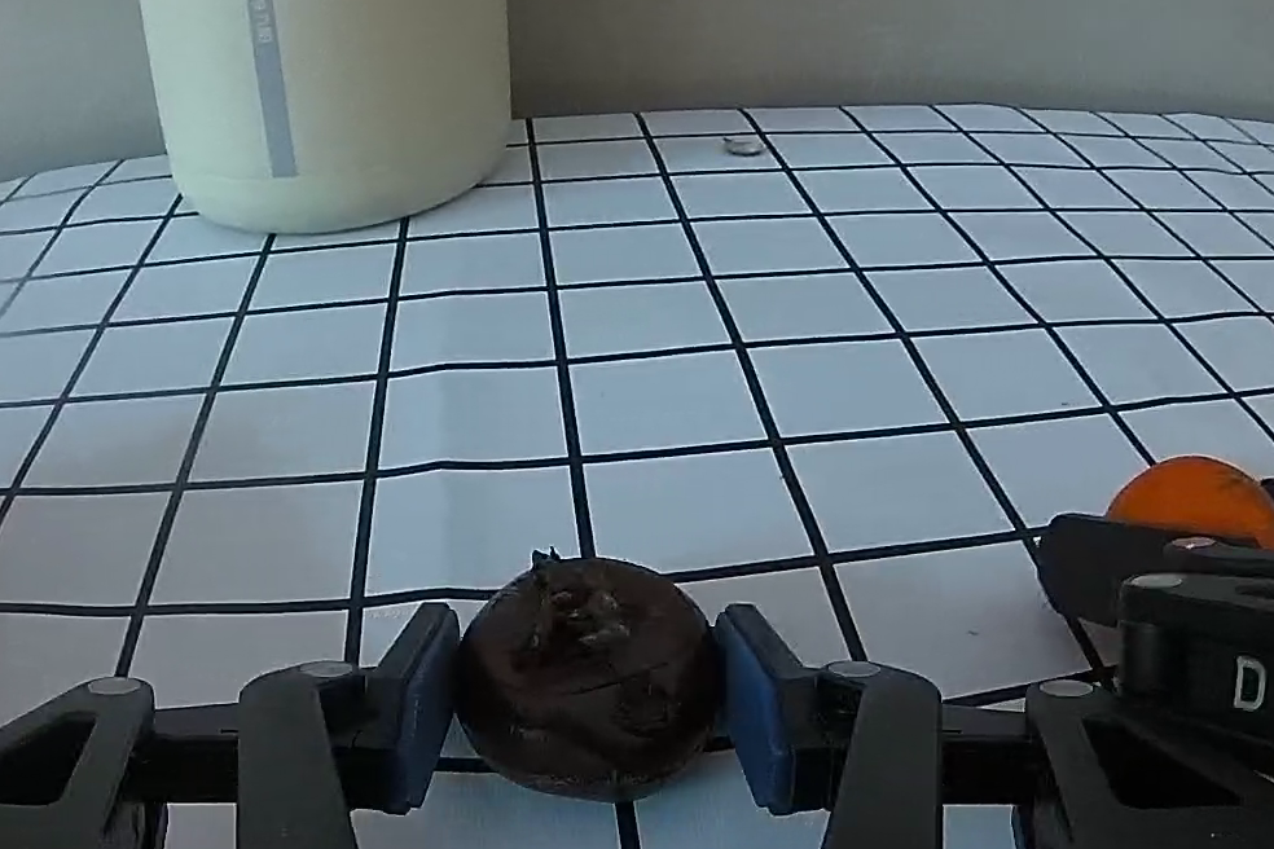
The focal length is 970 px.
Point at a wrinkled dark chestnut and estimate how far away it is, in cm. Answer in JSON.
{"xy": [585, 694], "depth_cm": 12.5}
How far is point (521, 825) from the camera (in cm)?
14.4
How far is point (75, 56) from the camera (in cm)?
38.1
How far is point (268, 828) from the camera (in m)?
0.070
